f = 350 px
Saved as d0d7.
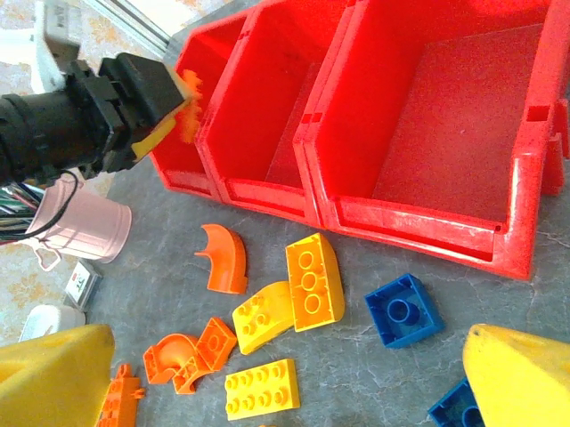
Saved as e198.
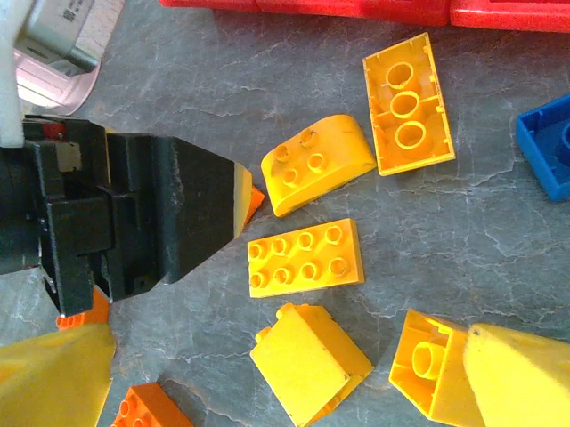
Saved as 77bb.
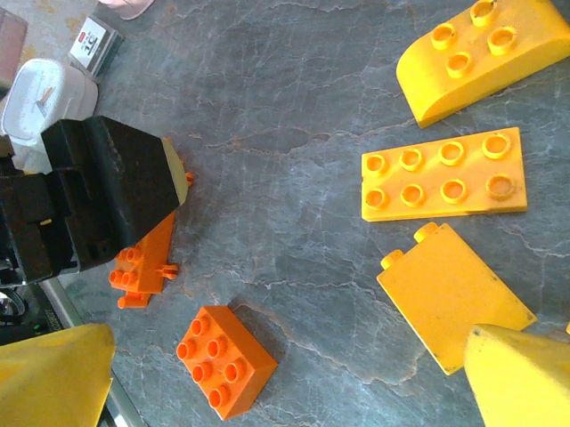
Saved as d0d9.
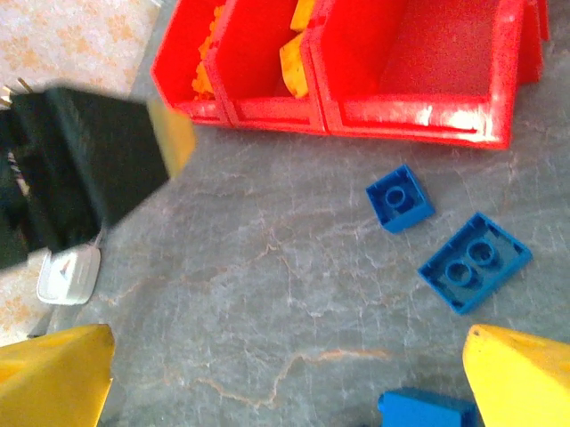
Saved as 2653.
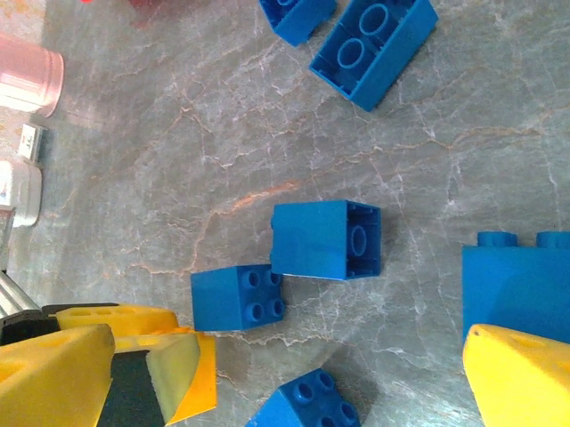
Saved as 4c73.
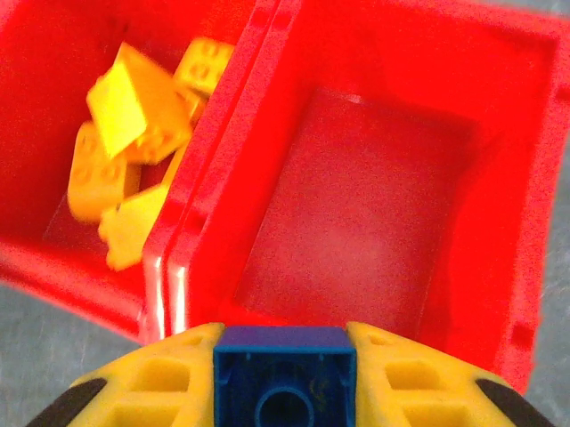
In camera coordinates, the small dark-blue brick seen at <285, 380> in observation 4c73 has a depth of 0.071 metres.
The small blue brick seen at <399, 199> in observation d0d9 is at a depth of 0.232 metres.
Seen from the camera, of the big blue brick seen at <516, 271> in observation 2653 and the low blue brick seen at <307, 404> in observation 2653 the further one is the low blue brick.
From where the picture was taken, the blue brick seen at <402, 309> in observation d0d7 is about 0.204 metres away.
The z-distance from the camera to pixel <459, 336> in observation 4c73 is 0.134 metres.
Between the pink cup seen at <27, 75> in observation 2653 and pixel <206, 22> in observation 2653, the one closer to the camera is pixel <206, 22> in observation 2653.
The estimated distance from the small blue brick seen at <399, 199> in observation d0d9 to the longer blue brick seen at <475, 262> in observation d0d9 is 0.064 metres.
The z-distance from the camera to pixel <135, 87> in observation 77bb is 0.320 metres.
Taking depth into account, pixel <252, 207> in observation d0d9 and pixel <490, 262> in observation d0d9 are 0.213 metres apart.
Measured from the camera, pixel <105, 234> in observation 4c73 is 0.173 metres away.
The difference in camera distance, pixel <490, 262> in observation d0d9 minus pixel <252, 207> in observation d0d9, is -0.157 metres.
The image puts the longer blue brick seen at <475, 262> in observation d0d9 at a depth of 0.185 metres.
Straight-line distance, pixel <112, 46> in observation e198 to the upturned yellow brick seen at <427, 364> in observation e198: 0.418 metres.
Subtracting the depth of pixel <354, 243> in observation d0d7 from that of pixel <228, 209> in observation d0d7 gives 0.111 metres.
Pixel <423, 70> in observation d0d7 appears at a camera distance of 0.269 metres.
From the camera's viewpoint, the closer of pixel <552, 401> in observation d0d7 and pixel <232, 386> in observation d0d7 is pixel <552, 401> in observation d0d7.
